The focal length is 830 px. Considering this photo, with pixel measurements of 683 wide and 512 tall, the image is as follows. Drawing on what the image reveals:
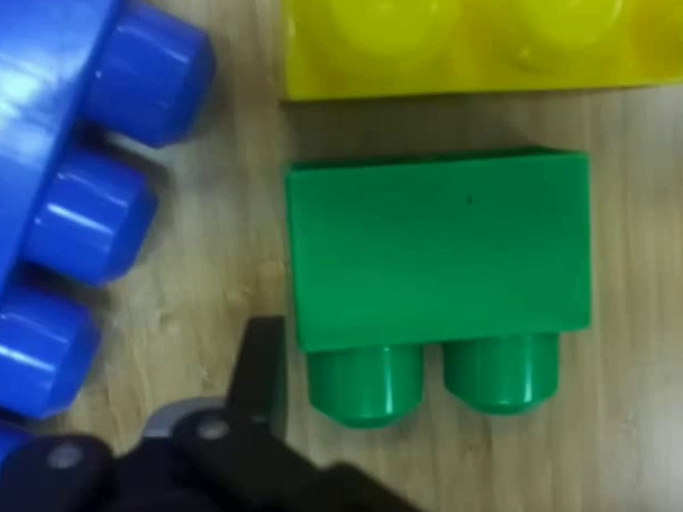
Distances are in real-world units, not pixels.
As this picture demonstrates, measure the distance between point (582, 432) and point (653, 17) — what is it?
0.110 metres

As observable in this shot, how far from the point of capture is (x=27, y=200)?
0.160 metres

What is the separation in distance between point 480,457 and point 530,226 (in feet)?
0.242

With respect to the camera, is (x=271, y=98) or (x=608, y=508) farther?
(x=608, y=508)

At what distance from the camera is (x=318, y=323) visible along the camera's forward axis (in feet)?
0.543

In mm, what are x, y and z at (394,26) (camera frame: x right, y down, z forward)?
(8, -37, 133)

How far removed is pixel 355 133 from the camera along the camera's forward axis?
19.3cm

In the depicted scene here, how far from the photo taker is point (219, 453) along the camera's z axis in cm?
11.0

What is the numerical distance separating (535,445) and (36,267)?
0.128 meters

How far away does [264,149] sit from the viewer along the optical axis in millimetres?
193

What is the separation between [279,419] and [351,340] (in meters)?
0.033

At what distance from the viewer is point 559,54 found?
0.450 ft

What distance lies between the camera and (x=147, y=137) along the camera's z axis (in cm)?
17.0

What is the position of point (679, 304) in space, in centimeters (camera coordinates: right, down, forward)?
(8.5, 1.2, 20.7)

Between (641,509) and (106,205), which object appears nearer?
(106,205)

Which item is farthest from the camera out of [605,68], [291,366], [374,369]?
[291,366]

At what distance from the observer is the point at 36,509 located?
9.8 centimetres

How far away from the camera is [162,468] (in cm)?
11.4

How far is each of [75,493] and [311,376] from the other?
0.268 feet

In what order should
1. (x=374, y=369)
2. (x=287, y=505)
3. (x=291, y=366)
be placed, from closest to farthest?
1. (x=287, y=505)
2. (x=374, y=369)
3. (x=291, y=366)

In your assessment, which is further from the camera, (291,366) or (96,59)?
(291,366)

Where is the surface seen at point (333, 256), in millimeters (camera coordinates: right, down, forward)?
(-2, 0, 163)

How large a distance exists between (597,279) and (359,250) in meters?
0.073
